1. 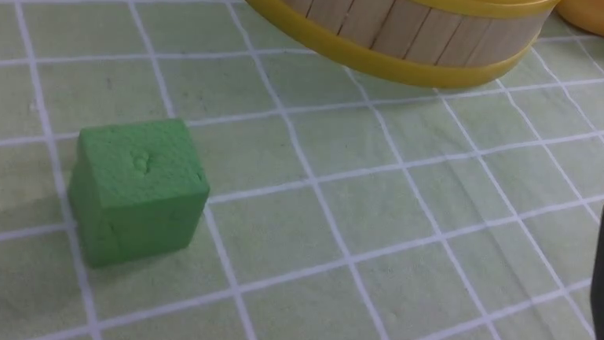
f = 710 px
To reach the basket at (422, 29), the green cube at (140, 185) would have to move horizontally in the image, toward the right.
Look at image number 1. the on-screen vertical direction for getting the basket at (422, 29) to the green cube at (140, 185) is down
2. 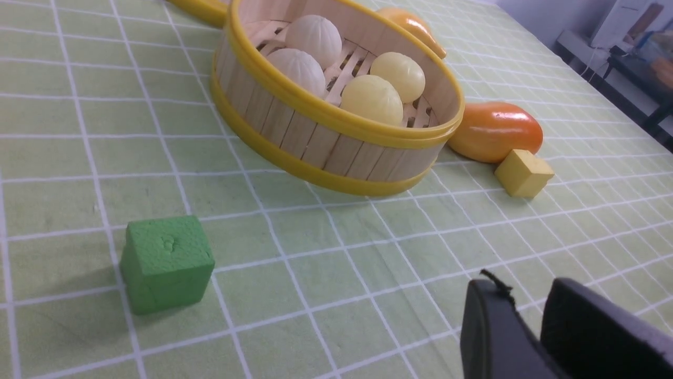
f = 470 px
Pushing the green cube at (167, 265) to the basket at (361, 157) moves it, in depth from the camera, farther
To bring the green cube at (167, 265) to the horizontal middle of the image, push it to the right.
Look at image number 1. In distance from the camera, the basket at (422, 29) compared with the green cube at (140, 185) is farther.
